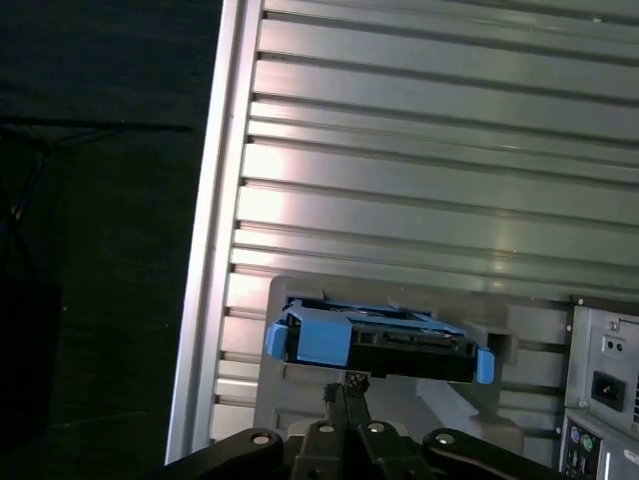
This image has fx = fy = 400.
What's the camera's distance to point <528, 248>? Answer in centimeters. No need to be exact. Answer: 37 cm
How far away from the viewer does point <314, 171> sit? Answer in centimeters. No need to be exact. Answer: 36 cm
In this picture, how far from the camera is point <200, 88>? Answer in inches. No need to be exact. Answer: 46 in
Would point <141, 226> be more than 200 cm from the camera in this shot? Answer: nope
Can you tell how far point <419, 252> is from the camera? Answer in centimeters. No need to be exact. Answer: 36 cm
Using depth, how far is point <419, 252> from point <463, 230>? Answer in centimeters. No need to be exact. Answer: 5 cm
